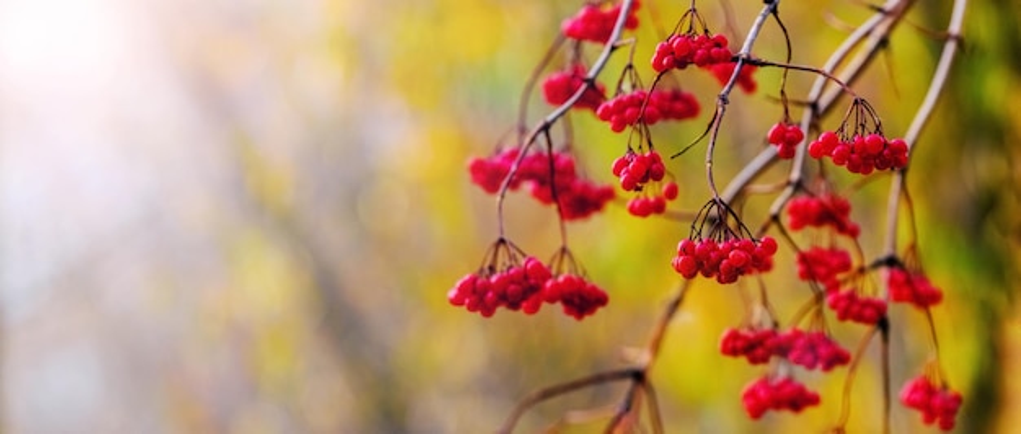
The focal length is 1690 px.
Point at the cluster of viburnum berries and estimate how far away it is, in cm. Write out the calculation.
Position in the image: (524, 286)
Endpoints: (459, 281), (607, 296)
Apparent size = sqrt((607 - 459)^2 + (296 - 281)^2) = 149 px
Physical size: about 8.3 cm
Depth = focal length * physical size / apparent size = 1690 * 8.3 / 149 = 94.1 cm
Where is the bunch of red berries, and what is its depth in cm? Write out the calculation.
Position in the image: (543, 181)
Endpoints: (470, 160), (610, 199)
Apparent size = sqrt((610 - 470)^2 + (199 - 160)^2) = 145 px
Physical size: about 8.7 cm
Depth = focal length * physical size / apparent size = 1690 * 8.7 / 145 = 101.4 cm
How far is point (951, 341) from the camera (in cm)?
135.5
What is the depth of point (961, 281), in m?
1.334
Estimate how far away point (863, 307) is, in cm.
102.5
